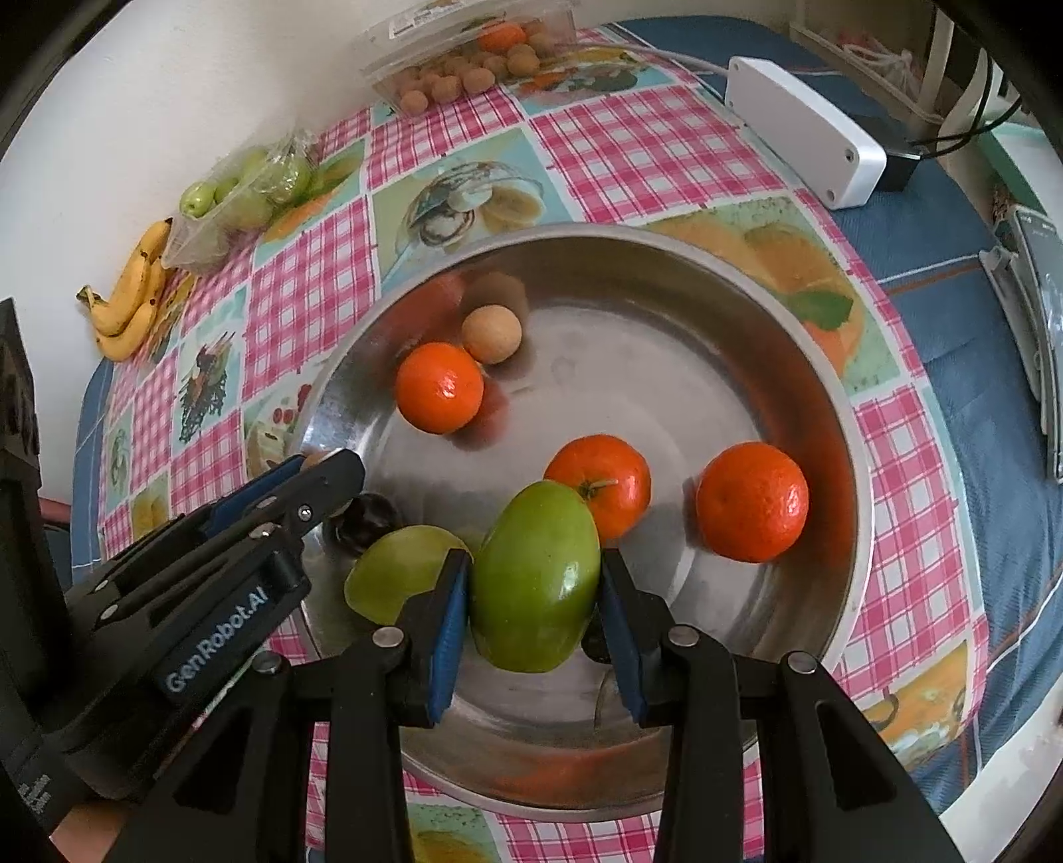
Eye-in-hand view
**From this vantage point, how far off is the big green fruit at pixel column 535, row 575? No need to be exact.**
10 cm

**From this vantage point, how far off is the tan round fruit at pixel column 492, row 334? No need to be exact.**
16 cm

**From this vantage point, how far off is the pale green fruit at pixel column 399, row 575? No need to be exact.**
14 cm

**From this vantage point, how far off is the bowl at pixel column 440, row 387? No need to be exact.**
15 cm

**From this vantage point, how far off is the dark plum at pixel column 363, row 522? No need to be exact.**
16 cm

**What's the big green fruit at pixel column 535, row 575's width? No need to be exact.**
3 cm

